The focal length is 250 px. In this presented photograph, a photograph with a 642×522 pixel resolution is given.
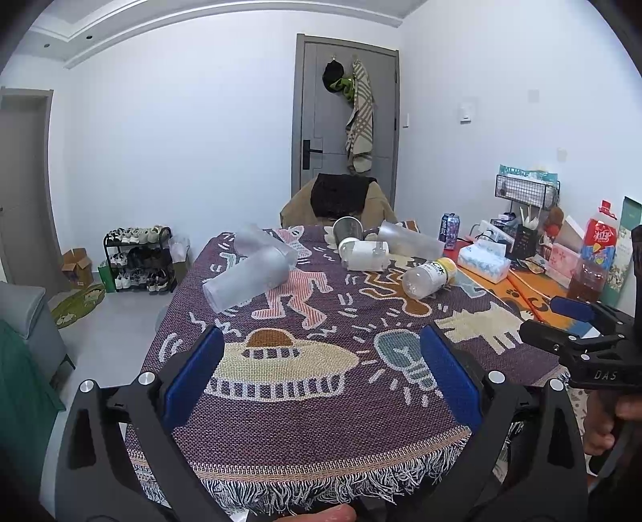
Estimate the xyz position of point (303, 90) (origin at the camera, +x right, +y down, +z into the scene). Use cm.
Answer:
(-13.7, -130.2, 161.1)

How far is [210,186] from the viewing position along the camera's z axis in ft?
5.801

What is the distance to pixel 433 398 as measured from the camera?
0.811 feet

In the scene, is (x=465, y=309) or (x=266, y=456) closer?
(x=266, y=456)

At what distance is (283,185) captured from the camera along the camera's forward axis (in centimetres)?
190.2

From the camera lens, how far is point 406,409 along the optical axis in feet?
0.781

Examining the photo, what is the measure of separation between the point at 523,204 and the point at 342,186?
2.870 feet

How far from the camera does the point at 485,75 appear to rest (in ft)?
2.713

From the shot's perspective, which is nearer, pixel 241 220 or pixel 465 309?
pixel 465 309

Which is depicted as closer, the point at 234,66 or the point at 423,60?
the point at 423,60

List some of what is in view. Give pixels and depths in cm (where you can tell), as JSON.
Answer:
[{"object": "clear dark cup", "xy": [348, 229]}, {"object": "yellow-labelled clear cup", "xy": [429, 277]}, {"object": "shoe rack", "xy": [141, 261], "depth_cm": 165.7}, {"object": "long frosted cup", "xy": [413, 240], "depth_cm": 65.6}, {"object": "patterned purple tablecloth", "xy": [321, 422], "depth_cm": 22.6}, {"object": "white cup", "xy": [363, 253], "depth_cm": 54.7}]

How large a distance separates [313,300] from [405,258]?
0.325 metres

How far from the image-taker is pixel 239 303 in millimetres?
428

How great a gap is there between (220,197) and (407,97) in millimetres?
1743

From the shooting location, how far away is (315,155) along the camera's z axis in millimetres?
1845

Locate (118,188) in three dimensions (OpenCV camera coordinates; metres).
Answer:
(-1.756, -0.594, 1.536)

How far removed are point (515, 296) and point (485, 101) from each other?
3.605ft

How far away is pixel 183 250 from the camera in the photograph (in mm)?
1787
